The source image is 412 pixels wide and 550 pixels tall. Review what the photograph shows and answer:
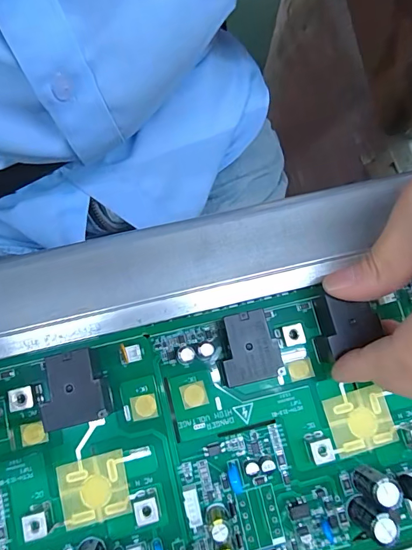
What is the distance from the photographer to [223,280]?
19.3 centimetres

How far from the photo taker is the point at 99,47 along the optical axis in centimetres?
18.7

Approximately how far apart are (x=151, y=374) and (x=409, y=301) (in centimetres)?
14.0

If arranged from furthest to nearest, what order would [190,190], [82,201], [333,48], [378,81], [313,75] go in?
[313,75] > [333,48] > [378,81] > [190,190] > [82,201]

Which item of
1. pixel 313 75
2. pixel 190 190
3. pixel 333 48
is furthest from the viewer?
pixel 313 75

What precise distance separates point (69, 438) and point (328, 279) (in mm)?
144

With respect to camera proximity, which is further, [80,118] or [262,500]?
[80,118]

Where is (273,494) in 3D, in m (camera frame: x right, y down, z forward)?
(0.032, 0.103, 0.185)

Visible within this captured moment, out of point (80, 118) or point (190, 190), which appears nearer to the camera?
point (80, 118)

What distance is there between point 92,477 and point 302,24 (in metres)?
0.74

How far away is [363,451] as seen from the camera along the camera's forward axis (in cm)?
19.1

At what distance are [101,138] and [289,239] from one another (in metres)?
0.12

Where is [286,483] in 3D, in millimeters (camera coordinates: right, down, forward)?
(38, 98, 186)

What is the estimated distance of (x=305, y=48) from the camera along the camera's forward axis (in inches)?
26.71

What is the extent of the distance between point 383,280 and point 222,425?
0.10m

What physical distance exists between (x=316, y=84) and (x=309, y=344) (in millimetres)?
608

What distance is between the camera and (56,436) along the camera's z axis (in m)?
0.19

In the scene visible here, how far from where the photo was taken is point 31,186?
11.89 inches

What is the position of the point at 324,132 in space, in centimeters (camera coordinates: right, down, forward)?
(20.4, -24.4, 68.5)

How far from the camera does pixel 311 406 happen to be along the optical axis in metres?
0.20

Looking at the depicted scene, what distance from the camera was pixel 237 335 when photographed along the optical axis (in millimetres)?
181

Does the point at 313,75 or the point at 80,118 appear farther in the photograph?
the point at 313,75

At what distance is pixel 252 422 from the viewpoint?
0.19 metres
